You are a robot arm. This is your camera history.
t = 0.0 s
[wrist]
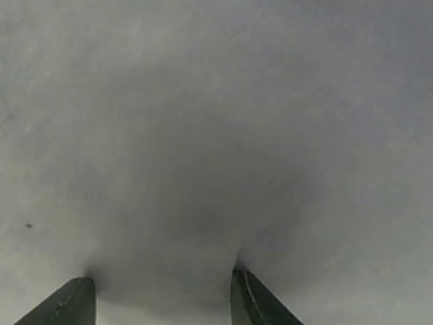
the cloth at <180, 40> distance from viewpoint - 0.11 meters
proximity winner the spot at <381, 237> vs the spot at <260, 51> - The spot at <260, 51>
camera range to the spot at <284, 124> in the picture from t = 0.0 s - 0.12 meters
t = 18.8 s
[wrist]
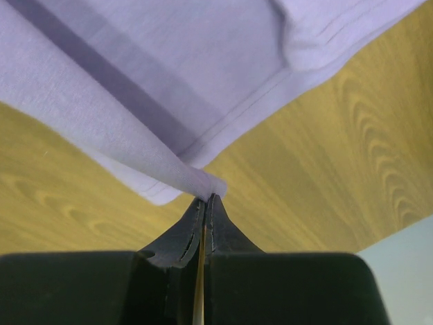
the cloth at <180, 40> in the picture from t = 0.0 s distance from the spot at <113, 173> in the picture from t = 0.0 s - 0.04 meters
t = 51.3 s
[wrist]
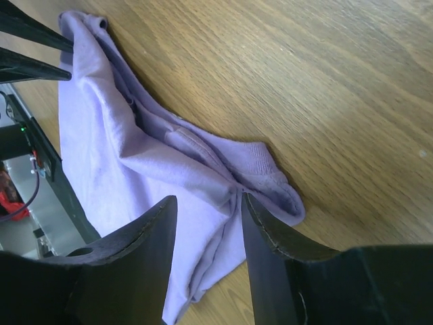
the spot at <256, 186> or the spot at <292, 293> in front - The spot at <292, 293>
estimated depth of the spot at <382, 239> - 0.13 meters
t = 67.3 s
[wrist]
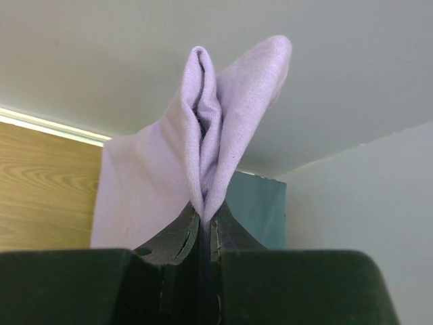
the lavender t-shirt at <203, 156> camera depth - 0.12 meters
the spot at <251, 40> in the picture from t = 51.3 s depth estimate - 0.14 meters
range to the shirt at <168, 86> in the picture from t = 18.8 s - 0.16 meters
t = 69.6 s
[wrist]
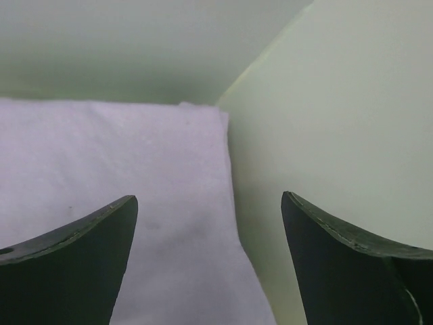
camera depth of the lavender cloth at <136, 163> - 0.24 meters
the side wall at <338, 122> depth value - 0.19 meters
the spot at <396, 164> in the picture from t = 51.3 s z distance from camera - 0.12 meters
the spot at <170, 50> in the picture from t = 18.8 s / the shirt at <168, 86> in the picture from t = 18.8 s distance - 0.02 meters
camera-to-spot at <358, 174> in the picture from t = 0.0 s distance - 0.13 meters
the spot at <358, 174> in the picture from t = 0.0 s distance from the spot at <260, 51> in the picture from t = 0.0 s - 0.03 meters
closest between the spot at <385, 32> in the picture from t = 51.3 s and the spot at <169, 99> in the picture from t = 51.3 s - The spot at <385, 32> in the picture from t = 51.3 s
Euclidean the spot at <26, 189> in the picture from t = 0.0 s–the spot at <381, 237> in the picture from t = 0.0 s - 0.08 meters
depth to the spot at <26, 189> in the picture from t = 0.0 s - 0.14 meters
